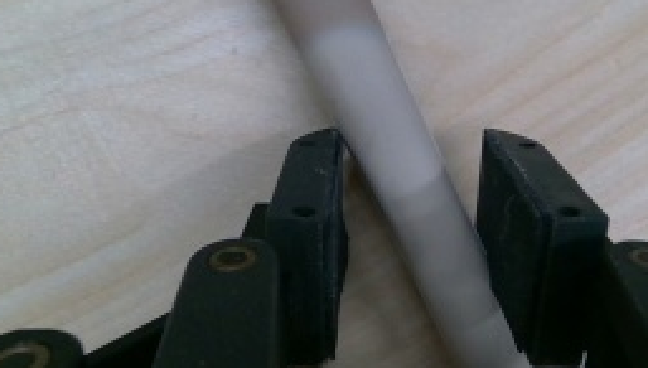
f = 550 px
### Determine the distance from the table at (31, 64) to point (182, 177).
The direct distance between the table at (31, 64) and point (182, 177) works out to 3.9 cm.

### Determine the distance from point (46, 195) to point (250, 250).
The direct distance between point (46, 195) and point (250, 250) works out to 6.1 cm.

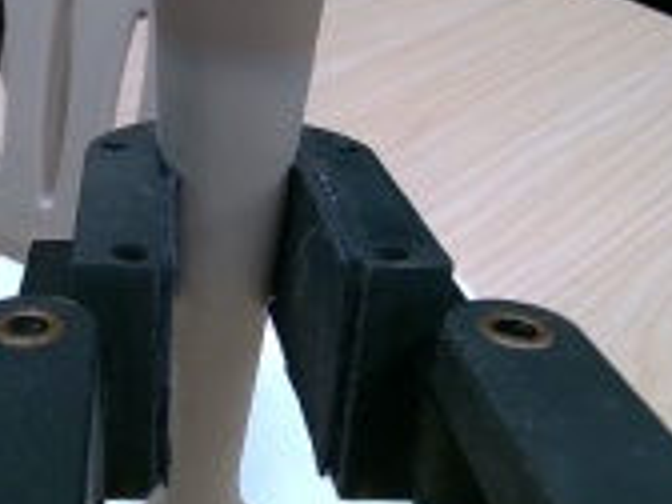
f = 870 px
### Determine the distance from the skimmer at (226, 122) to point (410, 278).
The direct distance between the skimmer at (226, 122) and point (410, 278) works out to 2.5 cm.

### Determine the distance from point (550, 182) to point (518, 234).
The direct distance between point (550, 182) and point (518, 234) works out to 4.6 cm.

